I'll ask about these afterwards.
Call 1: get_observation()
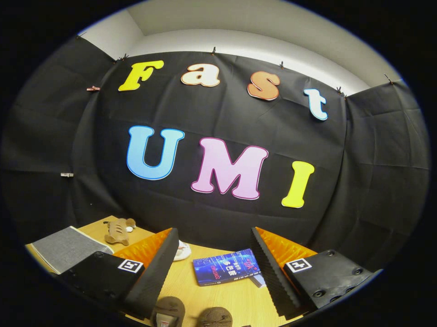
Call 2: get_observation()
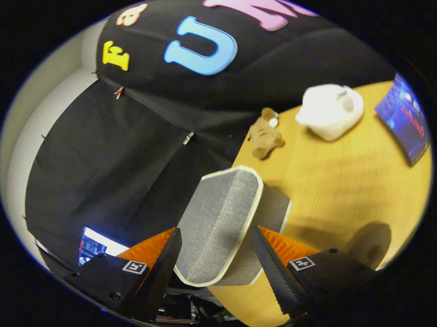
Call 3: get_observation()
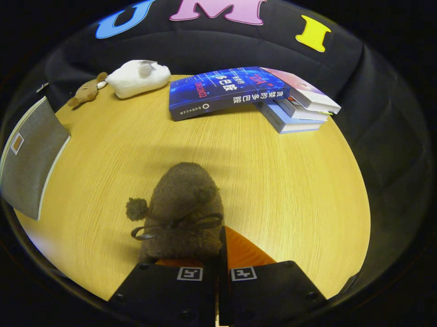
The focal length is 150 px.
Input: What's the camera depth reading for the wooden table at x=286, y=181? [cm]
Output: approx. 23.8 centimeters
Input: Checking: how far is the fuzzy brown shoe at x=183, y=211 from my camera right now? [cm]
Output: approx. 11.9 centimeters
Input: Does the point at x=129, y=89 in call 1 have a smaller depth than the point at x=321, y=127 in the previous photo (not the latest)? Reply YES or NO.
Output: NO
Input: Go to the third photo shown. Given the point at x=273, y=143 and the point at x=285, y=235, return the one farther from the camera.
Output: the point at x=273, y=143
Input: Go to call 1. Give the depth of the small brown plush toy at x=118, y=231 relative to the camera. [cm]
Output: approx. 52.0 centimeters
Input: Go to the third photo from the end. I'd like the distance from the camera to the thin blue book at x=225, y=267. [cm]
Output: approx. 44.2 centimeters
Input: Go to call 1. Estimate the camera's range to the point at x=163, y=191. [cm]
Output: approx. 75.7 centimeters
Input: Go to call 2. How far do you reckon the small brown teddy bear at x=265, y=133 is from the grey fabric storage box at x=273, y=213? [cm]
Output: approx. 32.9 centimeters
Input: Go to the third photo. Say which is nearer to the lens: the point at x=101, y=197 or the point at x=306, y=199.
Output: the point at x=101, y=197
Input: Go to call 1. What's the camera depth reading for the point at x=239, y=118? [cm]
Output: approx. 76.9 centimeters
